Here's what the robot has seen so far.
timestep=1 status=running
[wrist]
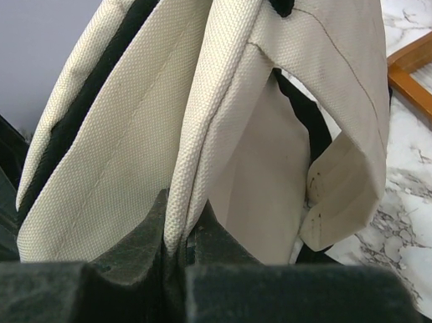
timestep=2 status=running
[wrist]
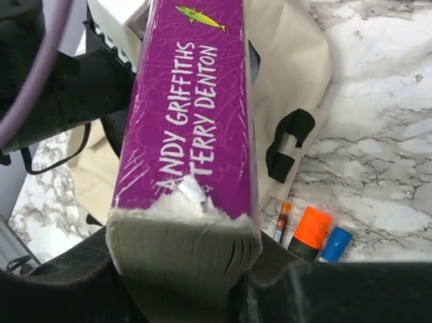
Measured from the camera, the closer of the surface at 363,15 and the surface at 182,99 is the surface at 182,99.
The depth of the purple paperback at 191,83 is 8.0 centimeters.
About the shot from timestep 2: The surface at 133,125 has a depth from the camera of 7.3 centimeters.
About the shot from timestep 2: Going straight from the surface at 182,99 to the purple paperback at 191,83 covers 0.5 centimeters.
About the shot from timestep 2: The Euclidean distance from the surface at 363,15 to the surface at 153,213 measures 39.1 centimeters.
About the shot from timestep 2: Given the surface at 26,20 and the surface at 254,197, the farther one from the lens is the surface at 26,20.
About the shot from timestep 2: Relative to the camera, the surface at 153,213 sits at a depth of 6.2 centimeters.
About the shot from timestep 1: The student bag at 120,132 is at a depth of 12.0 centimeters.
